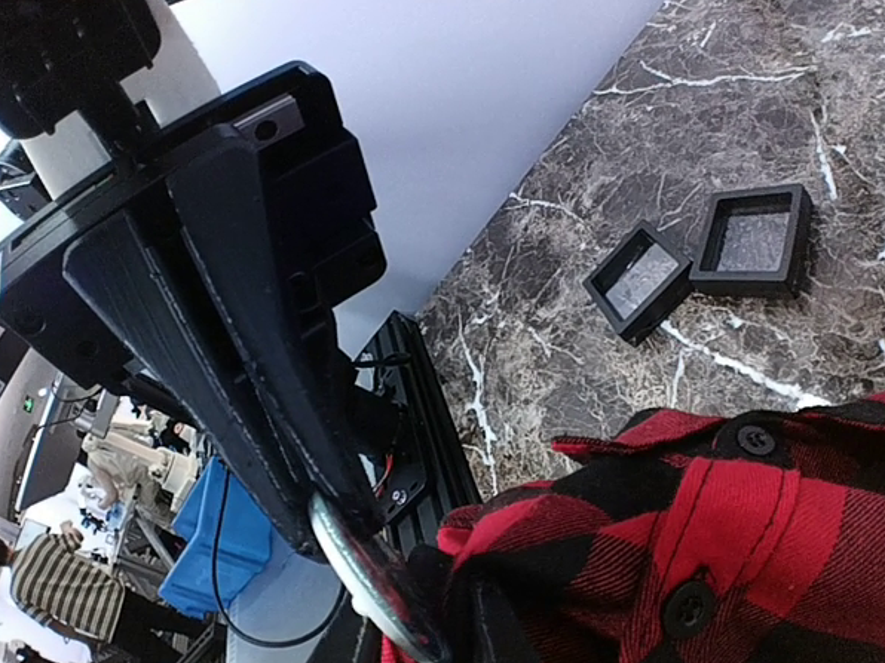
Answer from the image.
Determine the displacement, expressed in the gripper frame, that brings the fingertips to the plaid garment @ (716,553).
It needs 5.8 cm right, 1.1 cm up and 0.5 cm back.
